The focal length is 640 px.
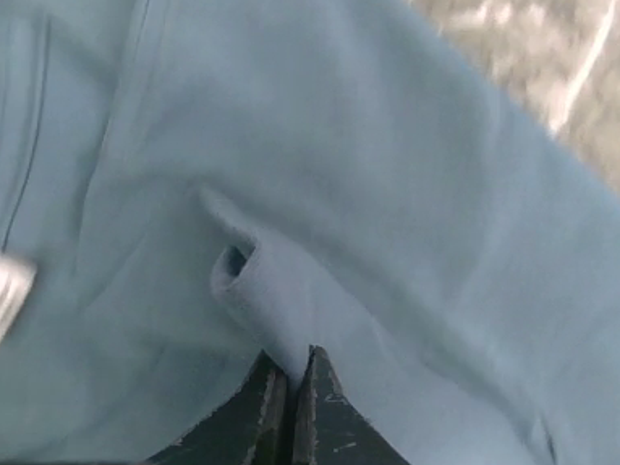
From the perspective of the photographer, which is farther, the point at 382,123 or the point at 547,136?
the point at 547,136

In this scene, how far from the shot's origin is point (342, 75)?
0.216 meters

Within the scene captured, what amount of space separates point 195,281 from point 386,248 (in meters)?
0.072

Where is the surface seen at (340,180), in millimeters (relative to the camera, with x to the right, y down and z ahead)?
(11, -18, 224)

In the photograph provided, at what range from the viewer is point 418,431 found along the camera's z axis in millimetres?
251

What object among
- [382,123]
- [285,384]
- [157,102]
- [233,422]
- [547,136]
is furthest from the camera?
[547,136]

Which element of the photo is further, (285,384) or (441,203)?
(441,203)

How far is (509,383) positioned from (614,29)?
5.98 inches

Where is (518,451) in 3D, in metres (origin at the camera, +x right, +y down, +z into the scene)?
(0.096, 0.100, 0.281)

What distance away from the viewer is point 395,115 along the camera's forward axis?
0.743 ft

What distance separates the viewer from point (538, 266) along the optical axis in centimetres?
26.6

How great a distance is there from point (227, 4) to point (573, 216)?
16.6 centimetres

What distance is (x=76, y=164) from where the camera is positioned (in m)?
0.192

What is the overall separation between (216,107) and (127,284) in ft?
0.207

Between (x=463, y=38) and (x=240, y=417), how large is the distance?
178 millimetres

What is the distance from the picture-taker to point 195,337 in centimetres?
21.6

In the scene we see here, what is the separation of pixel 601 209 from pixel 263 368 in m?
0.205

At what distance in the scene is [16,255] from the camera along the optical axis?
19.1 cm

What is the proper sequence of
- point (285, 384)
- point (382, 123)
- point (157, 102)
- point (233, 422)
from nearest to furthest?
point (233, 422)
point (285, 384)
point (157, 102)
point (382, 123)

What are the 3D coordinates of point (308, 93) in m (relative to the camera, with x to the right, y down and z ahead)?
(0.000, -0.046, 0.213)

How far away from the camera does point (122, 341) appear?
208 mm

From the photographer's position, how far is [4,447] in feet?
0.663

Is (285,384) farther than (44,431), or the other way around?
(44,431)
